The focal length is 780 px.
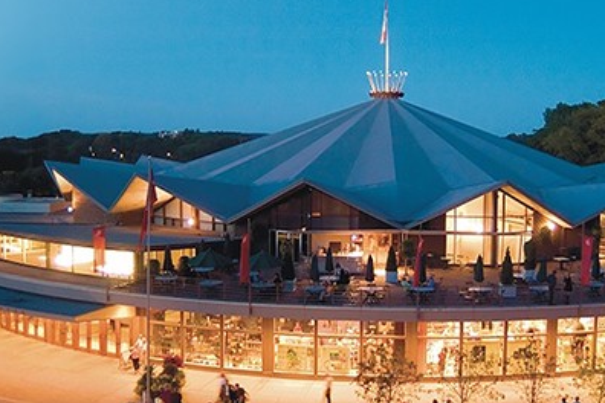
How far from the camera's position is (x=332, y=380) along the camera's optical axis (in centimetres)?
2918

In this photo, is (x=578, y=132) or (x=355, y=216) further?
(x=578, y=132)

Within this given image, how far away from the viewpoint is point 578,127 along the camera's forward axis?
72.8m

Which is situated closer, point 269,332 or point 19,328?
point 269,332

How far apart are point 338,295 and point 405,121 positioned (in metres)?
18.6

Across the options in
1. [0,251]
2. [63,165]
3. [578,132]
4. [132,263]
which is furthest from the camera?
[578,132]

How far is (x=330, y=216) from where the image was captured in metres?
37.9

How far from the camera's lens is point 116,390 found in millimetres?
27880

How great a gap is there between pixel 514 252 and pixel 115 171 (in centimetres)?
2532

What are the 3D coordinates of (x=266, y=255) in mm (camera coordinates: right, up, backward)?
(-1459, -2194, -31685)

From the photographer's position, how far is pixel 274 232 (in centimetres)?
3856

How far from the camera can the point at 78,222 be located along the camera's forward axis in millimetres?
48092

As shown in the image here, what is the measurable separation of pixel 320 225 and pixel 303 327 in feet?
30.8

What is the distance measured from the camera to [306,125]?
166 ft

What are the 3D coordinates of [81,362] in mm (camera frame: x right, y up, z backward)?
(-8863, -6465, -31328)

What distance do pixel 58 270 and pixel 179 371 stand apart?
45.7ft

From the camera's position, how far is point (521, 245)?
127ft

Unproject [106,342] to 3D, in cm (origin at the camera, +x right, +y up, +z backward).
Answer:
(-811, -583, -3225)

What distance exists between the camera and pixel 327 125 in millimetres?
47702

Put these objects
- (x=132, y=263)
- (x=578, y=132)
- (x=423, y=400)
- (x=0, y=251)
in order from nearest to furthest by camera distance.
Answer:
(x=423, y=400) < (x=132, y=263) < (x=0, y=251) < (x=578, y=132)

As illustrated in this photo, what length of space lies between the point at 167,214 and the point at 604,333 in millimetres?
24285

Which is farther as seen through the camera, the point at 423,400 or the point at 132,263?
the point at 132,263

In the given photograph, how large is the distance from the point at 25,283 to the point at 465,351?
18.8 metres
